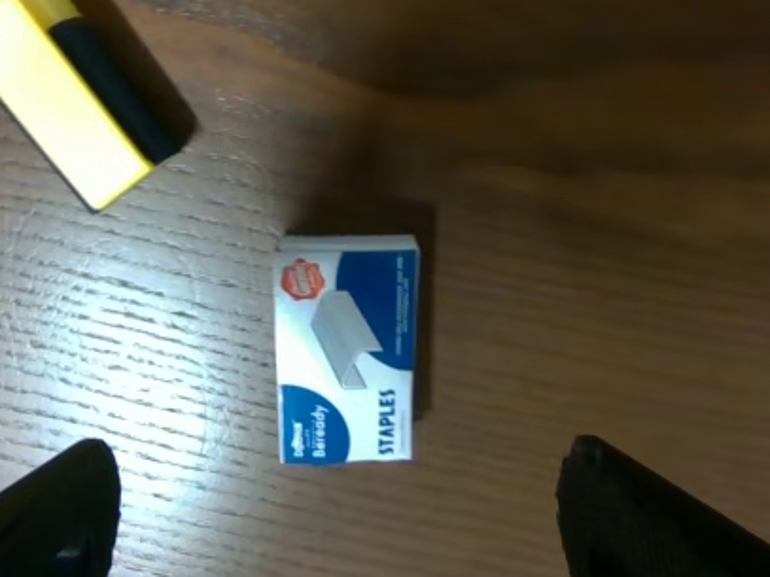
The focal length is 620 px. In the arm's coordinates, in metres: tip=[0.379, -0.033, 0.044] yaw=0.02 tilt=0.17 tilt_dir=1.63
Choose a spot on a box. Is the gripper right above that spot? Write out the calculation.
Box: at (347, 282)
Where the gripper would land: (332, 373)
Gap right in the image ≈ 0.002 m
Gap up in the image ≈ 0.021 m
Image right, in the arm's axes = (cos(yaw), sin(yaw)) = (cos(0.02), sin(0.02)) = (1.000, 0.020)
Image up, in the arm's axes = (-sin(yaw), cos(yaw)) = (-0.020, 1.000)
Move = gap right · image right + gap up · image up = 0.002 · (1.000, 0.020) + 0.021 · (-0.020, 1.000) = (0.002, 0.021) m
Target = tip + move = (0.379, -0.033) + (0.002, 0.021) = (0.381, -0.012) m
Distance to move = √(0.002² + 0.021²) = 0.021 m
Lined up (within 0.02 m)? 0.021 ≥ 0.02, so no
